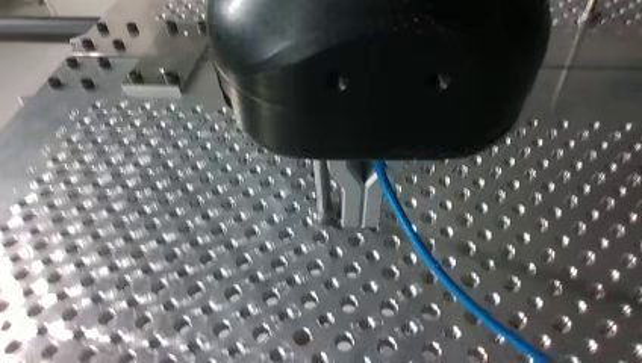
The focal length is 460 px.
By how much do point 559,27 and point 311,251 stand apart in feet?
1.001

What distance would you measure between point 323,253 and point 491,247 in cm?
9.1

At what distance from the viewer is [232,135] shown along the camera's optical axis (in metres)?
0.325

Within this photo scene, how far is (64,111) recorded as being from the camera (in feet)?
1.163

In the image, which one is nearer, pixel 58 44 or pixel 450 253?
pixel 450 253

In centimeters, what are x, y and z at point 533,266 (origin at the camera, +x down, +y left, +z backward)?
(3.7, -10.7, -23.8)

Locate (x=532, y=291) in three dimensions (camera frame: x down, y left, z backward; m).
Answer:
(0.048, -0.103, -0.231)

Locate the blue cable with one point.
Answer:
[442,276]

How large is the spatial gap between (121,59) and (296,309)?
0.953ft

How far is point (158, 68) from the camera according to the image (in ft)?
1.242

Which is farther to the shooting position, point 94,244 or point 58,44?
point 58,44

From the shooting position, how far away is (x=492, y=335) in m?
0.217

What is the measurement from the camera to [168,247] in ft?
0.860

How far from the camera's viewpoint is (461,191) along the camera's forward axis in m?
0.278

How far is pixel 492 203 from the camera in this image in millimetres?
270

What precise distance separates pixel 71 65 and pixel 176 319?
27.8 centimetres

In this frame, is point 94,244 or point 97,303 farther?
point 94,244

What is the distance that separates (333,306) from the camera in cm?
23.2
